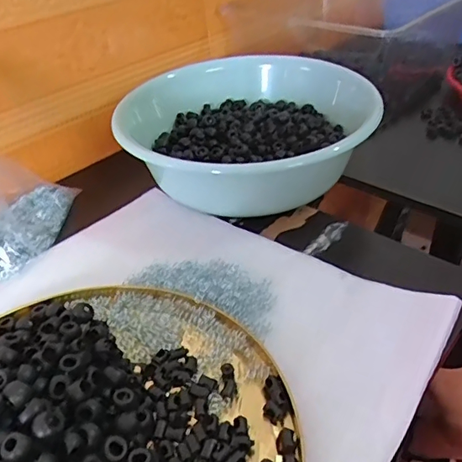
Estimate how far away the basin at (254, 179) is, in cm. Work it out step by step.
Opposite edges: (111, 118), (382, 118)
Real span: about 32.0 cm
Apparent span = 382 - 111 = 271 px
Focal length: about 480 px
Distance = focal length * real span / apparent span = 480 * 32.0 / 271 = 56.7 cm
